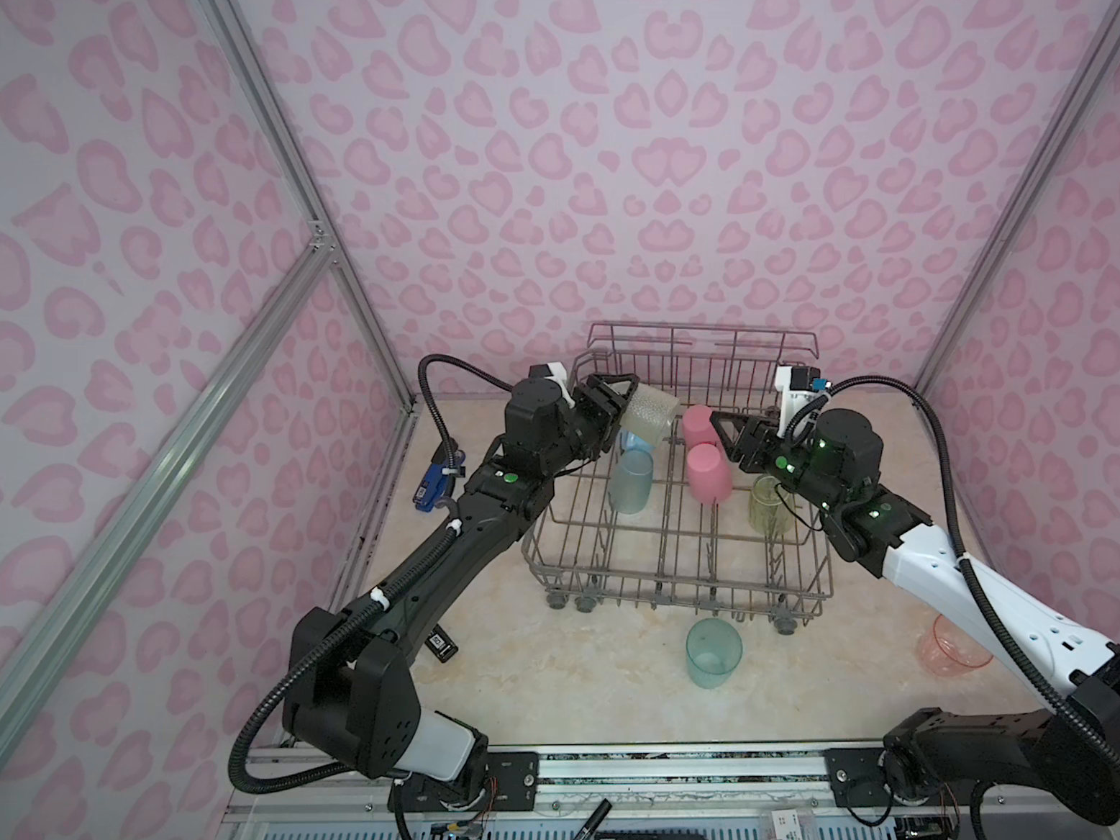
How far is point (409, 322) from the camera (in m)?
1.111
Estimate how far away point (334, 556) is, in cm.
99.2
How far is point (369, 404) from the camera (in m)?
1.130
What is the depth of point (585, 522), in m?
0.986
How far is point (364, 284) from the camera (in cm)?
103.9
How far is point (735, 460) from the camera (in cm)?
69.1
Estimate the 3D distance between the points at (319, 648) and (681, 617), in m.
0.607
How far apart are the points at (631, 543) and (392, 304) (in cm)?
67.3
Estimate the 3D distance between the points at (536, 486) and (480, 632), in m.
0.414
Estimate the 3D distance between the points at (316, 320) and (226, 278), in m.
0.189
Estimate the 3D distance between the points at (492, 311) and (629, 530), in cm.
52.4
